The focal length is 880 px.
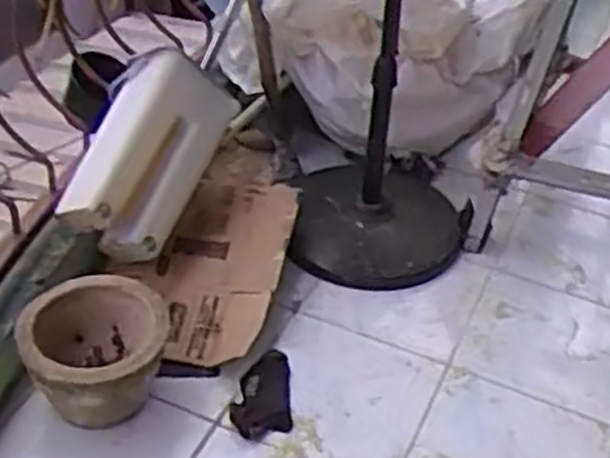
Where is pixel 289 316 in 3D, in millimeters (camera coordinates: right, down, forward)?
(-29, 164, 1648)

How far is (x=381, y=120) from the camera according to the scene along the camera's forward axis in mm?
1743

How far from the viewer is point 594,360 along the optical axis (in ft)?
5.223

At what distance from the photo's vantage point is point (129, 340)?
1500 mm

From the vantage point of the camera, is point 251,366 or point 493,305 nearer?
point 251,366

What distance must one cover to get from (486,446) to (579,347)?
12.47 inches

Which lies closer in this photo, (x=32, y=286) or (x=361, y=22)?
(x=32, y=286)

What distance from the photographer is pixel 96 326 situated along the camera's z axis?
1.501m

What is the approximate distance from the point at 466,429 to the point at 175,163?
0.753 meters

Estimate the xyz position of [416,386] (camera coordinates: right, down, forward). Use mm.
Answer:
(194, 274, 1531)

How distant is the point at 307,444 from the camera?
1429 mm

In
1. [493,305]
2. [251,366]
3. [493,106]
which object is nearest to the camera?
[251,366]

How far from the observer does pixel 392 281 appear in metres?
1.766

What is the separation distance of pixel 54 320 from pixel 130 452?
0.262 meters

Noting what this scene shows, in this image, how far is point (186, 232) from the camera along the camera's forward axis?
1.737 metres

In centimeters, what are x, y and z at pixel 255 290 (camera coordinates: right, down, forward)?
(-9.3, 11.5, 165.1)

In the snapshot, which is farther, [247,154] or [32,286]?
[247,154]

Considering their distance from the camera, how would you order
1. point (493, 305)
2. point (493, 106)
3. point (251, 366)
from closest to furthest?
point (251, 366) → point (493, 305) → point (493, 106)

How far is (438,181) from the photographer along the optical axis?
1977 mm

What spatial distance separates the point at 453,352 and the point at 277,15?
0.752 meters

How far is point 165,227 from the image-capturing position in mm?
1717

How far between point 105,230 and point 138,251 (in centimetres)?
7.1

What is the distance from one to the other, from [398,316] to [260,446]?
0.398m
